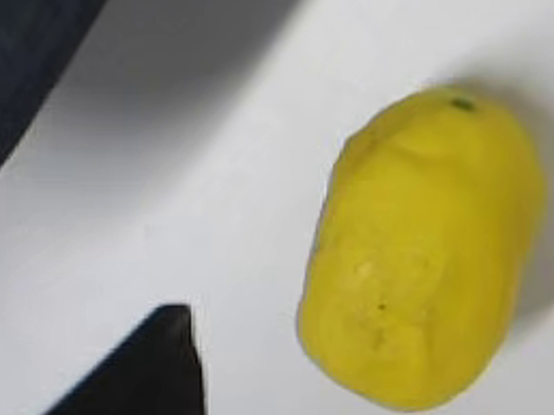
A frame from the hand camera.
- Is the point at (198,196) set back farther from the camera than the point at (488,117)? True or false?
- True
- Of the lemon @ (419,244) and the point at (254,138), which lies nearer to the camera?
- The lemon @ (419,244)
- Which has the larger distance to the camera, the point at (121,364) or the point at (484,310)?
- The point at (484,310)
- How far away from the viewer does the point at (69,5) sit?
- 17.5 centimeters
- Is the camera more than 12 centimeters away from the point at (514,256)? True or false?
- True
